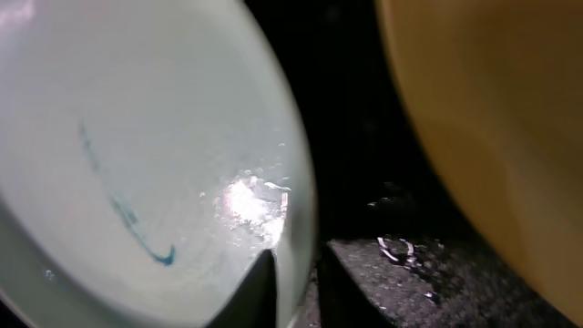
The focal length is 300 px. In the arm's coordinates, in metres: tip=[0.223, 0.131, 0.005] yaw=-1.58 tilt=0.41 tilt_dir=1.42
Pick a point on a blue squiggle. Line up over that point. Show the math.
Blue squiggle: pixel (124, 210)
Where the gripper would land: (294, 260)
Offset right in the image: about -0.073 m
Offset up in the image: about 0.004 m
Image right, in the arm's axes = (cos(yaw), sin(yaw)) = (cos(-1.58), sin(-1.58)) = (-0.009, -1.000)
Image up, in the arm's axes = (-sin(yaw), cos(yaw)) = (1.000, -0.009)
Move = offset right * image right + offset up * image up = -0.073 * (-0.009, -1.000) + 0.004 * (1.000, -0.009) = (0.005, 0.073) m
Target = tip + move = (0.223, 0.131) + (0.005, 0.073) = (0.228, 0.204) m
Length of the move = sqrt(0.005^2 + 0.073^2) = 0.073 m
Lined up before the move (within 0.02 m)? 0.073 >= 0.02, so no
